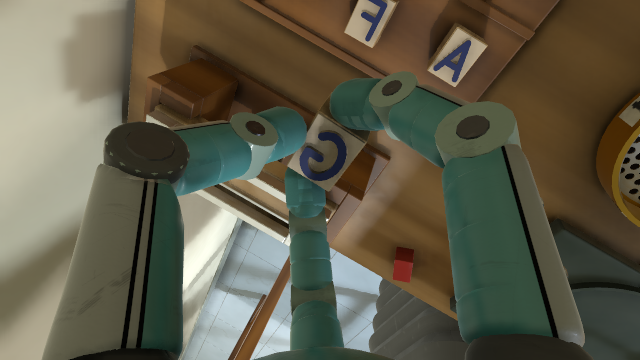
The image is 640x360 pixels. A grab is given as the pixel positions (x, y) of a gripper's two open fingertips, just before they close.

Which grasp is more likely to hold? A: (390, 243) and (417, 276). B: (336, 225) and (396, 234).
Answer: A

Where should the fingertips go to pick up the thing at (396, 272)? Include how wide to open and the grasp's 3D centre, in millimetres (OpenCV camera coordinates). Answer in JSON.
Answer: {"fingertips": [[384, 256], [423, 264]], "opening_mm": 40, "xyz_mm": [88, 85, 339]}

